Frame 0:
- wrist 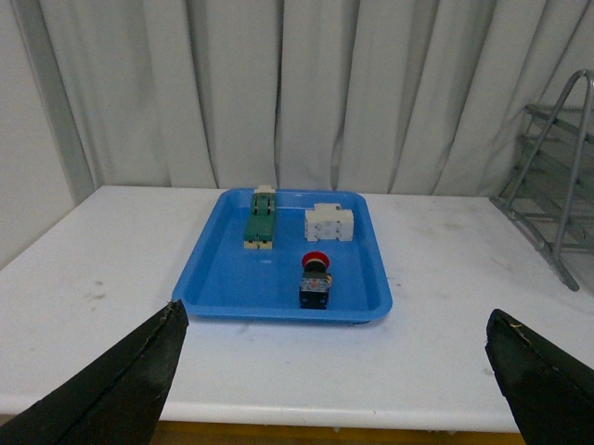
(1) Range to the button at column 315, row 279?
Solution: The depth of the button at column 315, row 279 is 46.4 centimetres.
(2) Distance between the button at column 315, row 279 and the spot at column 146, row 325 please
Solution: In the real scene, the button at column 315, row 279 and the spot at column 146, row 325 are separated by 38.5 centimetres, point to point.
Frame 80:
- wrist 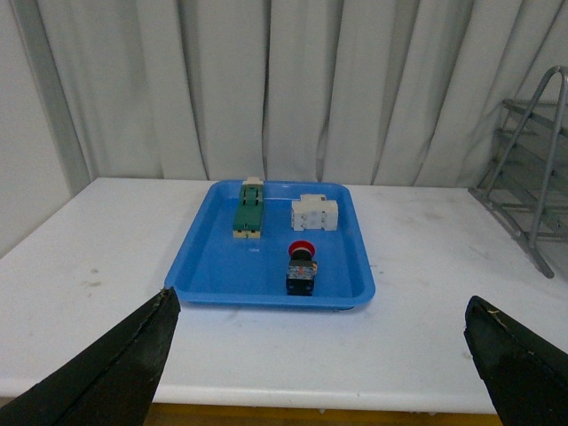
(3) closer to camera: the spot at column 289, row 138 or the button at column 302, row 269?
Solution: The spot at column 289, row 138 and the button at column 302, row 269 differ in depth, and the closer of them is the button at column 302, row 269.
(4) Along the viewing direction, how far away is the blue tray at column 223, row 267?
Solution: Measured from the camera, the blue tray at column 223, row 267 is 51.7 centimetres away.
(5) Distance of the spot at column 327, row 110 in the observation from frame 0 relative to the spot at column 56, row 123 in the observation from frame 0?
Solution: The 3D distance between the spot at column 56, row 123 in the observation from frame 0 and the spot at column 327, row 110 in the observation from frame 0 comes to 47.4 centimetres.
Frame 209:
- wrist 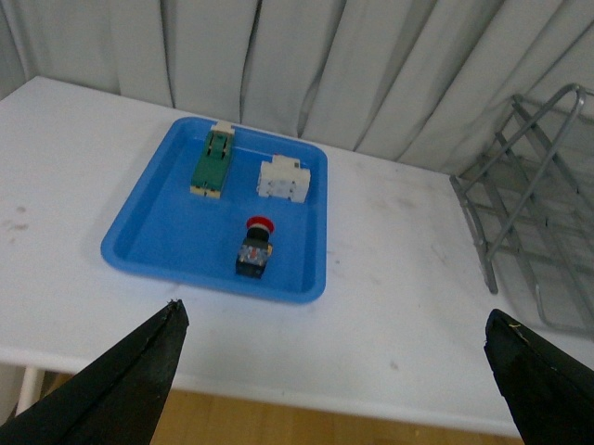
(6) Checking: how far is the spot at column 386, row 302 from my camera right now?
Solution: The camera sees the spot at column 386, row 302 at a depth of 48.9 centimetres.
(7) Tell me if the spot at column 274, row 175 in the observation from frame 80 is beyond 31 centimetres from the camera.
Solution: Yes
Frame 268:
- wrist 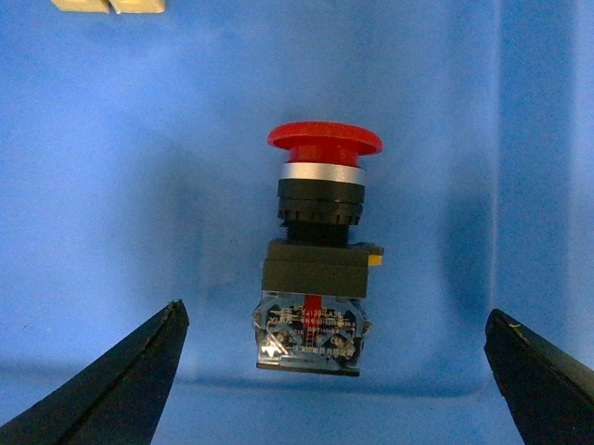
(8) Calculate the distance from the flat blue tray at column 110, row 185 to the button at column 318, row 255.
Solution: Taking depth into account, the flat blue tray at column 110, row 185 and the button at column 318, row 255 are 9.0 centimetres apart.
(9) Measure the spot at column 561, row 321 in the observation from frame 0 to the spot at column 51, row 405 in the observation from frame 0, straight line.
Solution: A straight line from the spot at column 561, row 321 in the observation from frame 0 to the spot at column 51, row 405 in the observation from frame 0 would be 55.4 centimetres long.
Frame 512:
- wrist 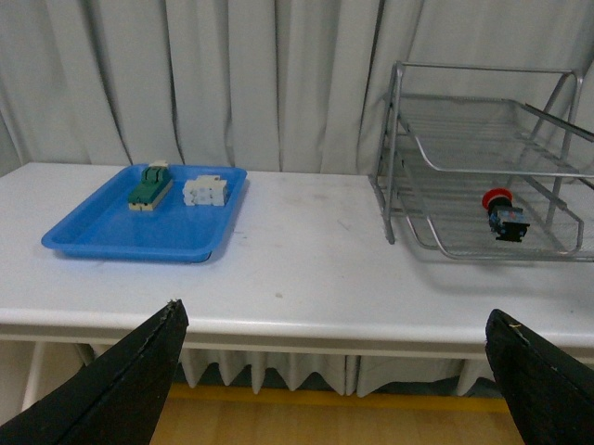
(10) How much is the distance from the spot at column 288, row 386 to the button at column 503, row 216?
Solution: The actual distance between the spot at column 288, row 386 and the button at column 503, row 216 is close to 88.4 centimetres.
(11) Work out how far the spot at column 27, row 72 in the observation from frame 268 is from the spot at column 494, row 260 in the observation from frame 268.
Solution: Straight-line distance, the spot at column 27, row 72 in the observation from frame 268 to the spot at column 494, row 260 in the observation from frame 268: 19.6 centimetres.
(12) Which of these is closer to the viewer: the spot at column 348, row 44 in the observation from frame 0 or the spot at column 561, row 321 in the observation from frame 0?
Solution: Between the spot at column 561, row 321 in the observation from frame 0 and the spot at column 348, row 44 in the observation from frame 0, the nearer to the camera turns out to be the spot at column 561, row 321 in the observation from frame 0.
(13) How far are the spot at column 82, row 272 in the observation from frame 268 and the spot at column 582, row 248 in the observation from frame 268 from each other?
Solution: As the crow flies, the spot at column 82, row 272 in the observation from frame 268 to the spot at column 582, row 248 in the observation from frame 268 is 17.7 centimetres.
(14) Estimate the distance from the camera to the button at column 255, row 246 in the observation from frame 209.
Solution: Relative to the camera, the button at column 255, row 246 in the observation from frame 209 sits at a depth of 45.8 centimetres.
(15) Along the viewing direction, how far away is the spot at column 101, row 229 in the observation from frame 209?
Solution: The distance between the lens and the spot at column 101, row 229 in the observation from frame 209 is 46.2 centimetres.
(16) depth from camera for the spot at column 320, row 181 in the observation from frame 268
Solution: The distance from the camera to the spot at column 320, row 181 in the observation from frame 268 is 11.4 centimetres.
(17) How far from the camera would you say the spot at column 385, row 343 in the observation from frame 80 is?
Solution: The estimated depth of the spot at column 385, row 343 in the observation from frame 80 from the camera is 40.7 centimetres.
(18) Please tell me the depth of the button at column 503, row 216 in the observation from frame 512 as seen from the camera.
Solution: The camera sees the button at column 503, row 216 in the observation from frame 512 at a depth of 45.6 centimetres.
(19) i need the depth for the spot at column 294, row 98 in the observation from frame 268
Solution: The estimated depth of the spot at column 294, row 98 in the observation from frame 268 from the camera is 14.3 centimetres.
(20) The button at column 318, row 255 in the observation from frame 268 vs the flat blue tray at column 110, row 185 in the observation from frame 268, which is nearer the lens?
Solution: Of the button at column 318, row 255 in the observation from frame 268 and the flat blue tray at column 110, row 185 in the observation from frame 268, the one in front from the camera's view is the button.
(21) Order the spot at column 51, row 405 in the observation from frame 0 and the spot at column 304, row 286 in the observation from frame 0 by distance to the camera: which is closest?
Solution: Depth-wise, of the spot at column 51, row 405 in the observation from frame 0 and the spot at column 304, row 286 in the observation from frame 0, the nearer is the spot at column 51, row 405 in the observation from frame 0.
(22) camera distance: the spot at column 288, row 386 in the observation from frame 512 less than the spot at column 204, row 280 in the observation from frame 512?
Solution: No
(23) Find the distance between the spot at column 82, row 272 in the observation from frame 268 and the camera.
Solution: Looking through the camera, the spot at column 82, row 272 in the observation from frame 268 is about 14.4 centimetres away.
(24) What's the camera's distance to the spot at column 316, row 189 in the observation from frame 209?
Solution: The spot at column 316, row 189 in the observation from frame 209 is at a depth of 57.5 centimetres.
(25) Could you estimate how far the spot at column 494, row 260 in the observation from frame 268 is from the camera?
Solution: The range from the camera to the spot at column 494, row 260 in the observation from frame 268 is 13.6 centimetres.
